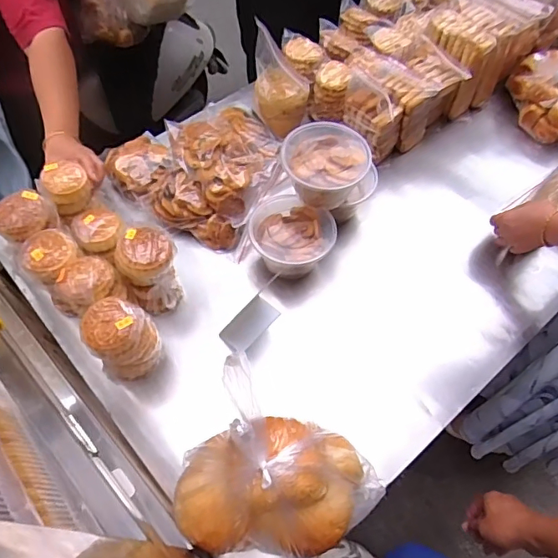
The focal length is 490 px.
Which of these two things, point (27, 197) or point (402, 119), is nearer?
point (27, 197)

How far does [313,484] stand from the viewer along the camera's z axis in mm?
541

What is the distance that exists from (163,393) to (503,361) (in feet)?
1.772

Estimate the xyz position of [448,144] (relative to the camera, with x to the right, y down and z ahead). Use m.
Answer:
(0.356, -0.280, 1.029)

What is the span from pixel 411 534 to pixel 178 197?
107.3 cm

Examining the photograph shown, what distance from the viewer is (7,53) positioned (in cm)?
106.5

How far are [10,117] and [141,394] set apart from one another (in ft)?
2.439

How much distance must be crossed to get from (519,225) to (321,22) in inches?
22.67

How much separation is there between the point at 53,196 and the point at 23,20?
0.376 metres

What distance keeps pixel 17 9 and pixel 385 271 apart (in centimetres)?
85.7

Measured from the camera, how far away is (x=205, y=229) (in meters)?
0.871

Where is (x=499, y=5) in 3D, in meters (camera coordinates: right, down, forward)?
(0.426, -0.528, 0.958)

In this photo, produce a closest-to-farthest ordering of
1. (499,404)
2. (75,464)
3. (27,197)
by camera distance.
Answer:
1. (75,464)
2. (27,197)
3. (499,404)

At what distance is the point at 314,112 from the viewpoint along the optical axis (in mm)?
1047

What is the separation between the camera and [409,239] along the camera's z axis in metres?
1.015

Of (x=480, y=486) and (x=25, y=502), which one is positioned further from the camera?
(x=480, y=486)

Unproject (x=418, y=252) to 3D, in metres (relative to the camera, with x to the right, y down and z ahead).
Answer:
(0.286, -0.053, 0.998)

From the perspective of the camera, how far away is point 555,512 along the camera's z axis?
4.224 feet

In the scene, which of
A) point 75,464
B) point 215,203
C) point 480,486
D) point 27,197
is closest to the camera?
point 75,464

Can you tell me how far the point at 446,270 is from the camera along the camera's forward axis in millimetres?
959

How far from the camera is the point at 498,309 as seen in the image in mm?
865

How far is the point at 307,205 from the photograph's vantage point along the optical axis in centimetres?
84.2

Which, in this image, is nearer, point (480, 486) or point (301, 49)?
point (301, 49)
